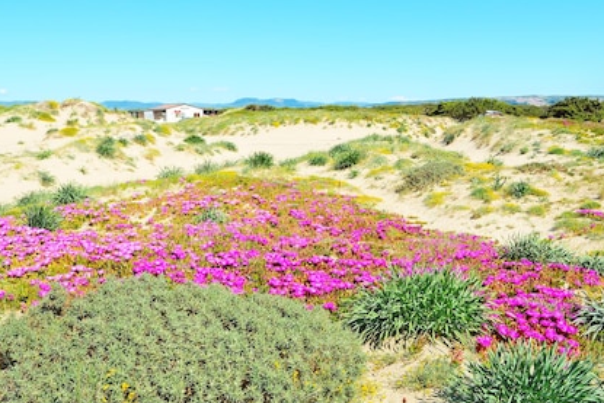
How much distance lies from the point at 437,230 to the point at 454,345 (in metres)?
7.52

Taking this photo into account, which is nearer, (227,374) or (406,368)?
(227,374)

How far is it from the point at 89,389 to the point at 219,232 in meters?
6.75

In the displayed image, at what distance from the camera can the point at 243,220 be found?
41.3 ft

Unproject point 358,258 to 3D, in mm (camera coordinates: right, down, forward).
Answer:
(1156, 1133, 9114)

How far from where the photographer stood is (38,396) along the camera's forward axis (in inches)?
168

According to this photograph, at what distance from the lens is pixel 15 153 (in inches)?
1058

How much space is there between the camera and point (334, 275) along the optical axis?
824 cm

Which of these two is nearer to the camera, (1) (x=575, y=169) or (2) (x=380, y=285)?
(2) (x=380, y=285)

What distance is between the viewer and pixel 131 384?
4.37 m

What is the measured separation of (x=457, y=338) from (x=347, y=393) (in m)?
1.93

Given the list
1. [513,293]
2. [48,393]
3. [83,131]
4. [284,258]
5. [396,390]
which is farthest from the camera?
[83,131]

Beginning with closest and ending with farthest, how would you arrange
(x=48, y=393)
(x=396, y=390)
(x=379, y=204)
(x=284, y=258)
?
1. (x=48, y=393)
2. (x=396, y=390)
3. (x=284, y=258)
4. (x=379, y=204)

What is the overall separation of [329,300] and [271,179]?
40.9 feet

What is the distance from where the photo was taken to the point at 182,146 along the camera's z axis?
32.8 metres

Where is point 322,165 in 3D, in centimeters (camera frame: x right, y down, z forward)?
(120, -198, 2527)

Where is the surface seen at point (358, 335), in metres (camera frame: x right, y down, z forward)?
(0.78, 1.81, 6.17)

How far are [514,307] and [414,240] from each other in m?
4.40

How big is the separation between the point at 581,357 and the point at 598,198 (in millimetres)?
11505

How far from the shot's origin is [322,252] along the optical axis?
9615 millimetres

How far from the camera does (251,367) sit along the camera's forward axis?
4.53 meters

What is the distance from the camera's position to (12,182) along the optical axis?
2167cm
